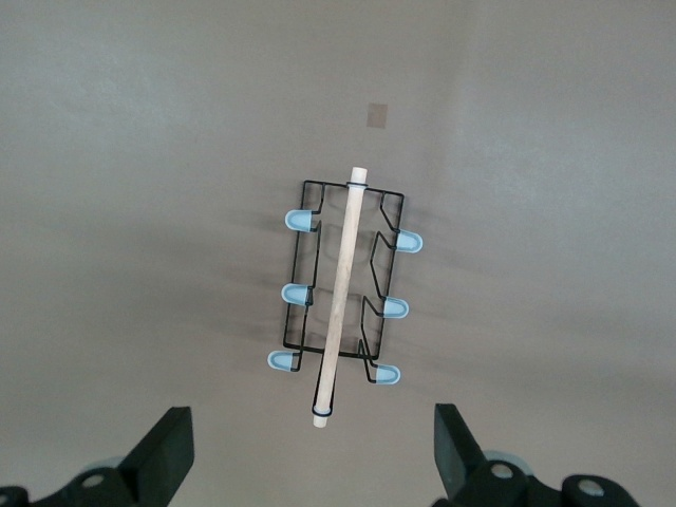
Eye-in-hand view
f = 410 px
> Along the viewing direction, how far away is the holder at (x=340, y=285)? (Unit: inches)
15.7in
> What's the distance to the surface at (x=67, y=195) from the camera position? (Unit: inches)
21.4in
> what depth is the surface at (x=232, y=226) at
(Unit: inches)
21.5in
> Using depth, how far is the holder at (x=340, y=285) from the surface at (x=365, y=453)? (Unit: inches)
12.8in
